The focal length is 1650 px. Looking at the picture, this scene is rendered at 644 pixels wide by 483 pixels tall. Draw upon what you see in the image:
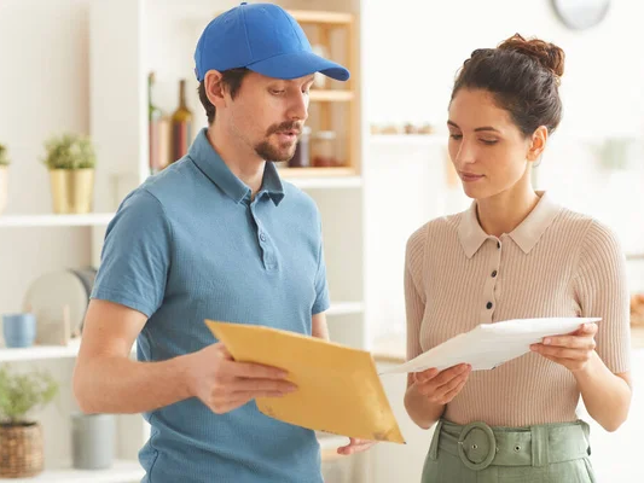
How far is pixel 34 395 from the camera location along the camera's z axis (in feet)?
17.5

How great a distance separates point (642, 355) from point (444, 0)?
1.70 metres

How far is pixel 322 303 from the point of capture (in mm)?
3153

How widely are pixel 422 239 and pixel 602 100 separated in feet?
13.9

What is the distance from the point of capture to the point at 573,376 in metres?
3.10

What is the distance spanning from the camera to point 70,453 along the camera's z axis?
5792mm

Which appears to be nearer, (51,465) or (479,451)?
(479,451)

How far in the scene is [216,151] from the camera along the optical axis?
2.95 metres

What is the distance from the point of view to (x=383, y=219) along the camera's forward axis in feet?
21.8

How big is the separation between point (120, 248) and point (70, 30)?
3221mm

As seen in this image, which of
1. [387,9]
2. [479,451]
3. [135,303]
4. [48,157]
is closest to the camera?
[135,303]

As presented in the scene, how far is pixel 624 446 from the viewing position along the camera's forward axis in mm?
6039

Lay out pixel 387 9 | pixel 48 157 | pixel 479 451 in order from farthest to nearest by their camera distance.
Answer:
pixel 387 9, pixel 48 157, pixel 479 451

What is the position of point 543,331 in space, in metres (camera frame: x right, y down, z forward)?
(0.35, 0.14, 2.63)

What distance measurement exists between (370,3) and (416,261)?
3.35 m

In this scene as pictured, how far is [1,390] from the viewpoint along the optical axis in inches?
206

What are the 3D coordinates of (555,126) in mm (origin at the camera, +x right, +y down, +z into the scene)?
(470, -233, 3323)

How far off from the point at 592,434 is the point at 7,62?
2.41 m

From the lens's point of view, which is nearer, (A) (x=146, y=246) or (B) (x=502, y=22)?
(A) (x=146, y=246)

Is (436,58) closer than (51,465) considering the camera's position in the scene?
No

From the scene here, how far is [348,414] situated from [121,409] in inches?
14.1

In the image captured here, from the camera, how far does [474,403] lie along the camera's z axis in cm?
314

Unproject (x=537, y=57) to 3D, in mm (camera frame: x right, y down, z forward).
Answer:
(428, -366, 3275)
